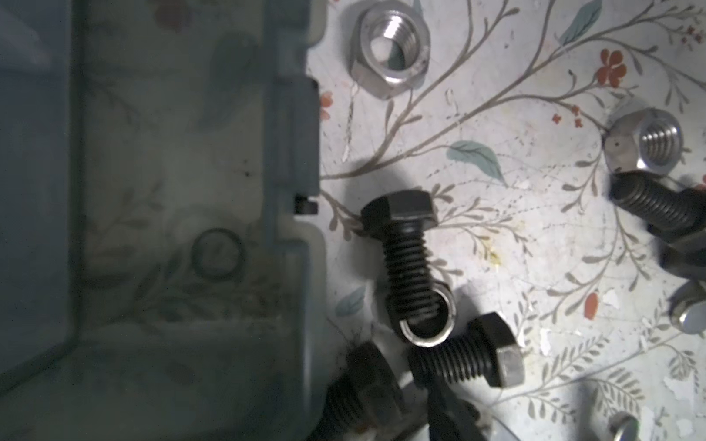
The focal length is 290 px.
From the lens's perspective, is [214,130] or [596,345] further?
[596,345]

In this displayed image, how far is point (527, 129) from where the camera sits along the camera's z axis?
116 mm

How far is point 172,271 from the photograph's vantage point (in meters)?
0.091

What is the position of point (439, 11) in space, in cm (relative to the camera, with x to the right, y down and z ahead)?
(3.2, -7.2, 10.8)

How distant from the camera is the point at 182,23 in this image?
9.2 cm

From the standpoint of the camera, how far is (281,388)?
0.099 m

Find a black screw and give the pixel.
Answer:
[358,399]

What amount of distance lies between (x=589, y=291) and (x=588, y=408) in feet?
0.154

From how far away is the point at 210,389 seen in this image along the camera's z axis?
9.3cm

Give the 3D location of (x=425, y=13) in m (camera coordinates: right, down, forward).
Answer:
(0.026, -0.070, 0.107)

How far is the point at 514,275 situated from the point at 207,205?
115 mm

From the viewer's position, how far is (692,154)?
0.133 meters

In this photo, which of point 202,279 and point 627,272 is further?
point 627,272

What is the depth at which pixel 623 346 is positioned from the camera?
12.5 cm

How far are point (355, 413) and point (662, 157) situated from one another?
14.6cm

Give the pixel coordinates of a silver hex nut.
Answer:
[391,51]

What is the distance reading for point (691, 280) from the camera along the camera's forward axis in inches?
5.21
